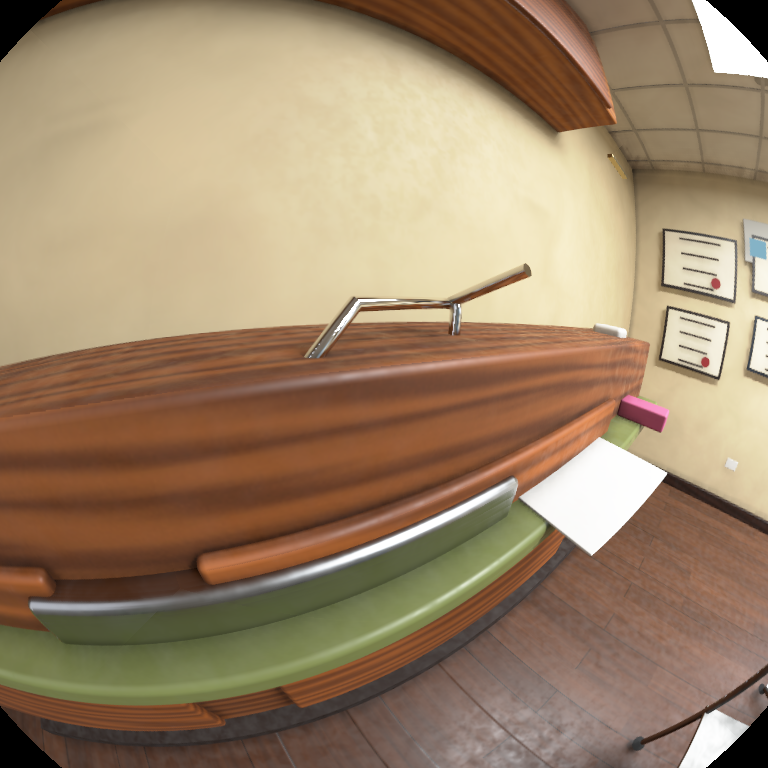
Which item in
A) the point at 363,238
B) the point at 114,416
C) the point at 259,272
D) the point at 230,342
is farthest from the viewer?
the point at 363,238

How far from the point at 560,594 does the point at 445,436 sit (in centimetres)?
141.3

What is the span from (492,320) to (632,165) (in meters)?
2.520

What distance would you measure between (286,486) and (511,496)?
31.8 cm

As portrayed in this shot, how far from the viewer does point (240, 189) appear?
1.554 feet

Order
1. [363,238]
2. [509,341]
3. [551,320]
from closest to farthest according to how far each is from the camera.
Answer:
[509,341], [363,238], [551,320]

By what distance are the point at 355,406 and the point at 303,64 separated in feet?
2.657

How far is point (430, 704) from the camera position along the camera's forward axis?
0.611 m

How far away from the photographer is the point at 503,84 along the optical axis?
2.185 feet

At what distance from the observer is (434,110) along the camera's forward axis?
61.2 centimetres

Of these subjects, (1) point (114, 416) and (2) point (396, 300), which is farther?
(2) point (396, 300)

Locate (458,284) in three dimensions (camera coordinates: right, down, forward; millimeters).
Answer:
(218, -292, 835)

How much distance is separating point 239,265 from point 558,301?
1.262 meters

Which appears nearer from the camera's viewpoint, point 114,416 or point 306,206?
point 114,416

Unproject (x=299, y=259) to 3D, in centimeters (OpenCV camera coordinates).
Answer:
(-18.0, -26.5, 58.9)

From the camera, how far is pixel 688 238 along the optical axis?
129.4cm

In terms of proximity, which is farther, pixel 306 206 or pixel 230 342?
pixel 306 206

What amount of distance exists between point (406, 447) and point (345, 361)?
0.352ft

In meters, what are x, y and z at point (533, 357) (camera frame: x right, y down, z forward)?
(0.210, -0.037, 0.388)

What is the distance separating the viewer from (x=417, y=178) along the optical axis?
0.664m

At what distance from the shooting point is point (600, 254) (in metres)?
1.349

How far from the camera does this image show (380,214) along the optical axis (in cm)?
64.9

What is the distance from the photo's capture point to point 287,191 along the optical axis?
1.721ft
